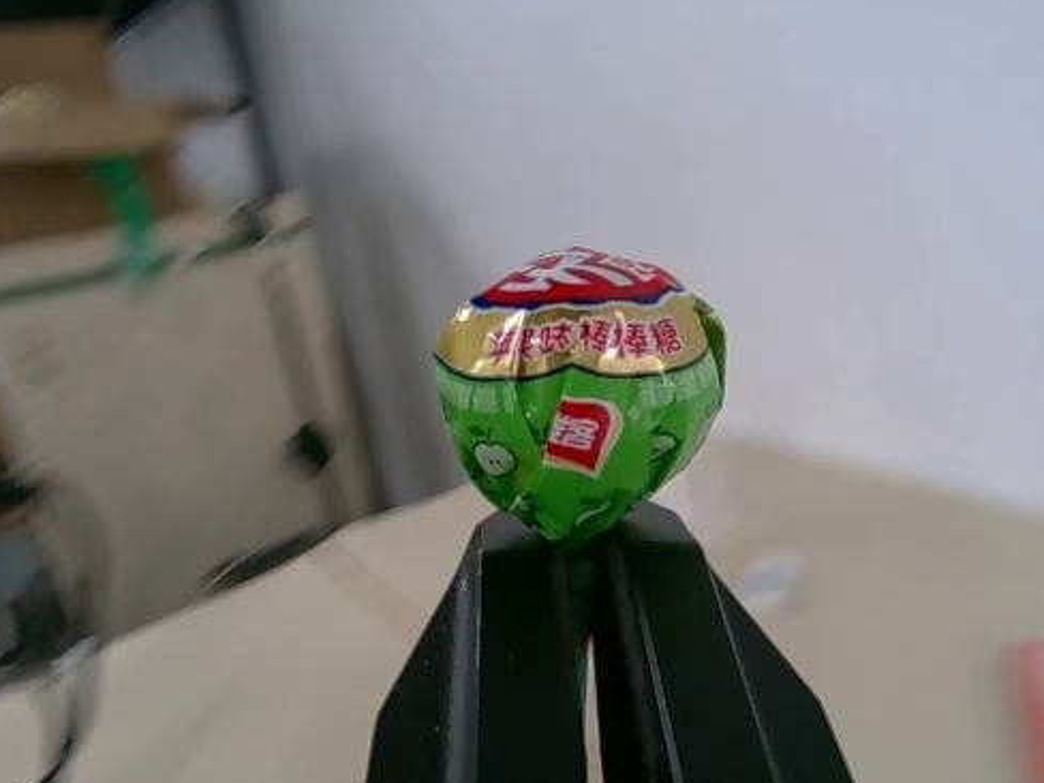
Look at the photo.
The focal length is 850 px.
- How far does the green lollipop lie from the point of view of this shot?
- I'd say 7.3 centimeters.
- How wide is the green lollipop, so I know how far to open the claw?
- Roughly 2.7 centimeters.
